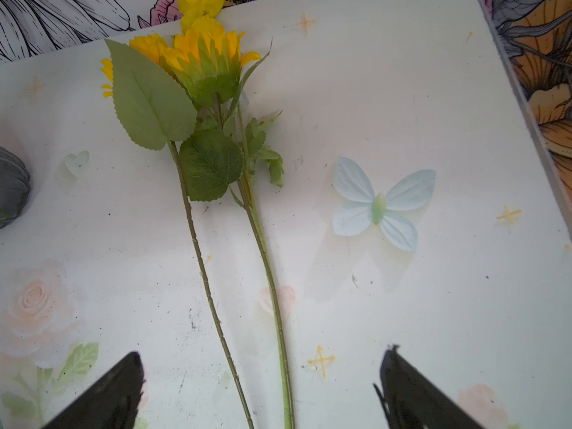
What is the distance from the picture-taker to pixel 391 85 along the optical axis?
0.980 ft

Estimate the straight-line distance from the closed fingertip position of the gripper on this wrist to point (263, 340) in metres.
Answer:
0.158

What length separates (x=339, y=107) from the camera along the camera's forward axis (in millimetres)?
293

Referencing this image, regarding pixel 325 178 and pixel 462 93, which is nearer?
pixel 325 178

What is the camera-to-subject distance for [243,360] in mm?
232

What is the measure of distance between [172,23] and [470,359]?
49.9 centimetres

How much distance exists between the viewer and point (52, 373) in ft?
0.744

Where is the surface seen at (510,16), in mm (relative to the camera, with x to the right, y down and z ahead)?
(282, -235, 351)

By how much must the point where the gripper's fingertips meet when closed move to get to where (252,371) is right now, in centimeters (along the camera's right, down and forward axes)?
(-2.4, 9.1, 13.8)

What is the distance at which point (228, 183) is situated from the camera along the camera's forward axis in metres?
0.240

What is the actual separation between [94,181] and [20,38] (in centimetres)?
23.3

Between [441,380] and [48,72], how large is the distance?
58.2 centimetres

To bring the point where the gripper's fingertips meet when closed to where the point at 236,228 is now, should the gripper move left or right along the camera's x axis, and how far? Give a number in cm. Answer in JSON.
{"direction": "left", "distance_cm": 4.6}

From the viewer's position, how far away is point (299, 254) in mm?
255

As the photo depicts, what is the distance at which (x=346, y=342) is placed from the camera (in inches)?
9.33

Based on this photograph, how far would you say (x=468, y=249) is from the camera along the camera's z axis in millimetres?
257

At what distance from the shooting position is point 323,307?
0.243m

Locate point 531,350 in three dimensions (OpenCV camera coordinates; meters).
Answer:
(0.219, 0.115, 0.238)

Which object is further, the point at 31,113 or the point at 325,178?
the point at 31,113

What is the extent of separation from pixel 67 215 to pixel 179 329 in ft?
0.630

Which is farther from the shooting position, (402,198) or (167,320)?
(402,198)

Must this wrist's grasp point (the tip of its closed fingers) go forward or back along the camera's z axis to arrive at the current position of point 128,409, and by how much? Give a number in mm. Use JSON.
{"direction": "back", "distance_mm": 17}

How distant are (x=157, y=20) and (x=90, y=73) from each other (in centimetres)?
11.6

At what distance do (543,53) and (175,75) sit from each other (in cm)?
41.9

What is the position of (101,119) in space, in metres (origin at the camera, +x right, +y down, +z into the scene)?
(-0.241, -0.115, 0.292)
